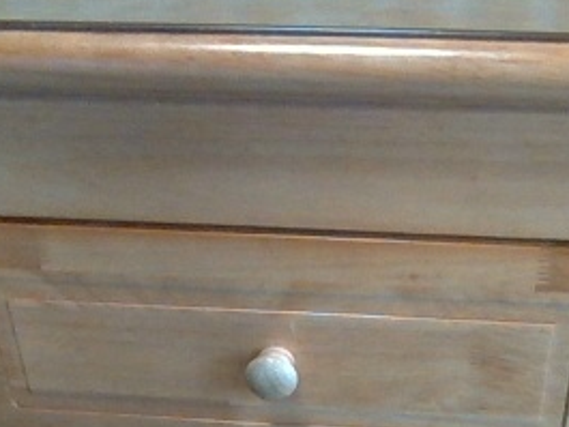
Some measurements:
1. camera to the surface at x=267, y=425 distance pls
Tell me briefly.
It's roughly 44.3 cm from the lens.
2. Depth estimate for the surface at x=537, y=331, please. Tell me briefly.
Depth: 38.9 cm.
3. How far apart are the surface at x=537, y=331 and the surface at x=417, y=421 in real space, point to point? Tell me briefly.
Straight line: 8.1 cm.
